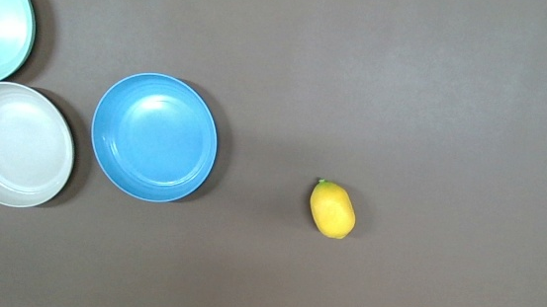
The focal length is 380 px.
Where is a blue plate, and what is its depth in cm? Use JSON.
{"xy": [154, 136], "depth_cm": 59.8}
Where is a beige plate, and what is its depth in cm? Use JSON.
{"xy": [30, 145], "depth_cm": 61.3}
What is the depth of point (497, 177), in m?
0.58
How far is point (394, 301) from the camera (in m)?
0.62
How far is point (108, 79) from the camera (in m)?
0.60
